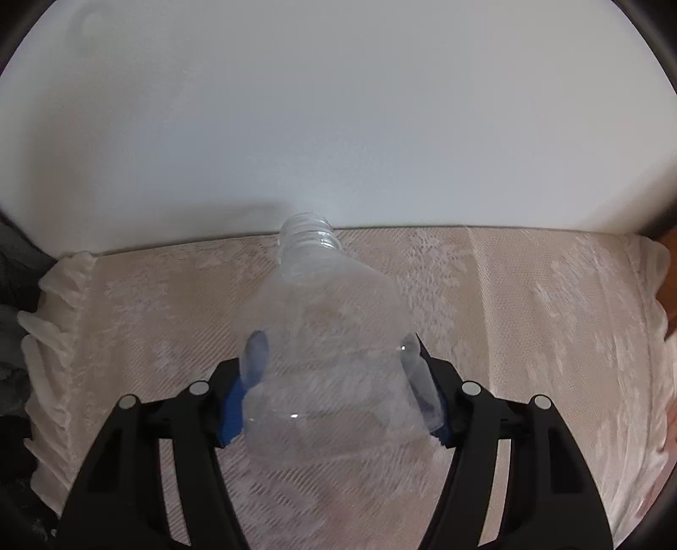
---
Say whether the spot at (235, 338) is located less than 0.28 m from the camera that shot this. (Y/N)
Y
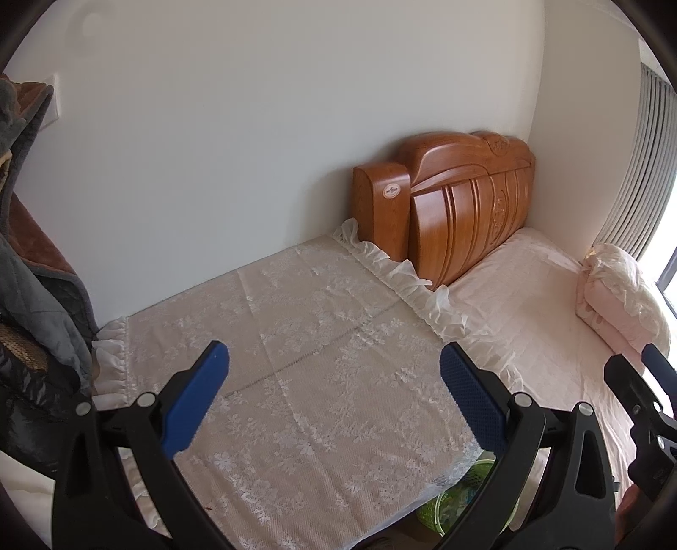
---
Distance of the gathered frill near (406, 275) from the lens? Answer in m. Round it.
Looks like 0.56 m.
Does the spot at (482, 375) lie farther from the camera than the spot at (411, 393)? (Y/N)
N
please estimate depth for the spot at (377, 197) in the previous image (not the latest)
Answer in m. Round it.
Maybe 0.13 m.
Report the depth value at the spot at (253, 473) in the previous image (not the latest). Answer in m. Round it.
The depth is 0.10 m.
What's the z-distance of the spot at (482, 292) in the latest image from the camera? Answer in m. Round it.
The depth is 0.97 m.
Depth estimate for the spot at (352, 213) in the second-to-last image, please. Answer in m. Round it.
I'd say 0.14 m.
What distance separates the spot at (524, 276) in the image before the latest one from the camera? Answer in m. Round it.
It's 0.14 m away.
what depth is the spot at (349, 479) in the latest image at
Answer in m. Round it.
0.28 m.
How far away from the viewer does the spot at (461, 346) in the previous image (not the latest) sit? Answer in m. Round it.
It's roughly 0.12 m from the lens.
